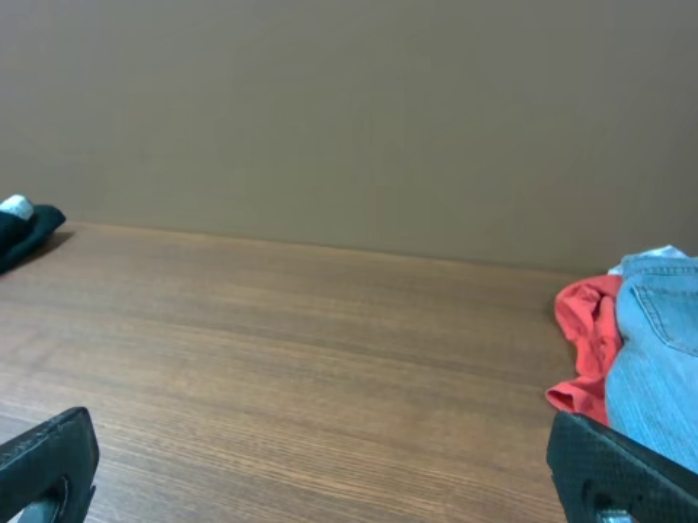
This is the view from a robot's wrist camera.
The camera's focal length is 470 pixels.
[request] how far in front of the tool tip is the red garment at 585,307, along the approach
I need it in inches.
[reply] About 13.1 inches.
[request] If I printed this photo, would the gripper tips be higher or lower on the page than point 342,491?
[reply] Higher.
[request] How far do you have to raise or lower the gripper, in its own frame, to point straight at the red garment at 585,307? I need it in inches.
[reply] 6.4 inches down.
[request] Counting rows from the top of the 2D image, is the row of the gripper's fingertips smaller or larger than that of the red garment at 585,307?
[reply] Larger.
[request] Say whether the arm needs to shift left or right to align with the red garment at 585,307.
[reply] Right.
